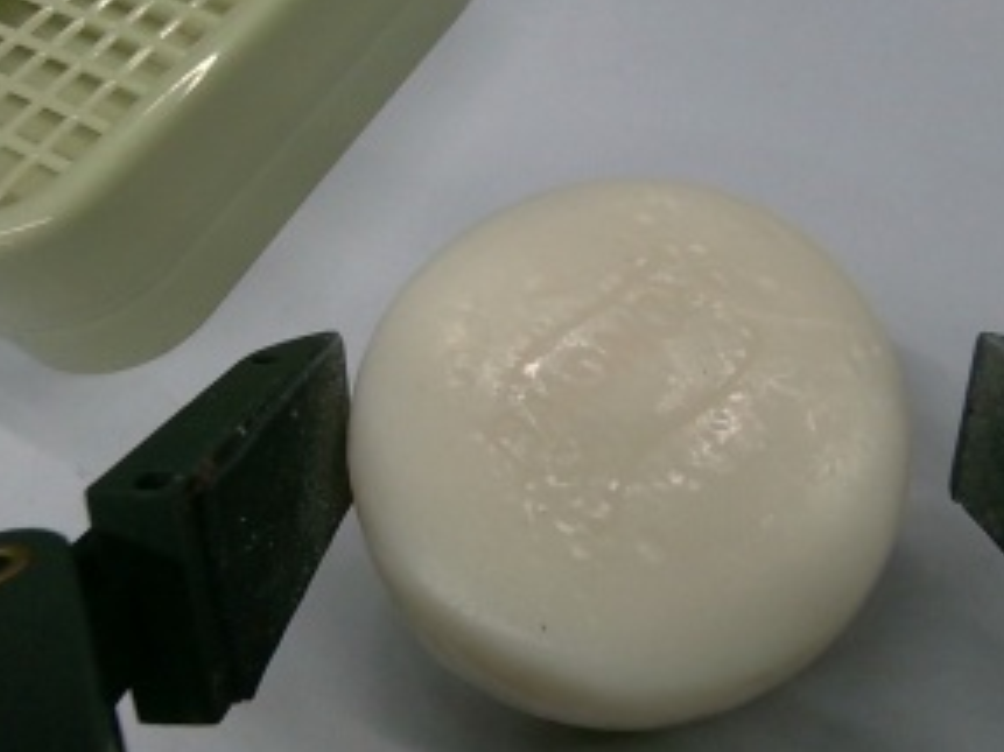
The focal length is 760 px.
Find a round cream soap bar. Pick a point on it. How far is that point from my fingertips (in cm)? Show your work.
Where the fingertips would meet: pixel (650, 390), depth ≈ 11.2 cm
Round cream soap bar: pixel (627, 452), depth ≈ 8.3 cm
Ahead = object depth - fingertip depth = 8.3 - 11.2 = -2.9 cm
Right of the fingertips ≈ -0.5 cm
Down from the fingertips ≈ 0.5 cm
Total distance = √(ahead² + right² + down²) = √((-2.9)² + (-0.5)² + 0.5²) = 3.0 cm
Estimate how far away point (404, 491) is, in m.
0.083
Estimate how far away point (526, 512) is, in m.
0.080
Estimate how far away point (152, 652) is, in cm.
6.4
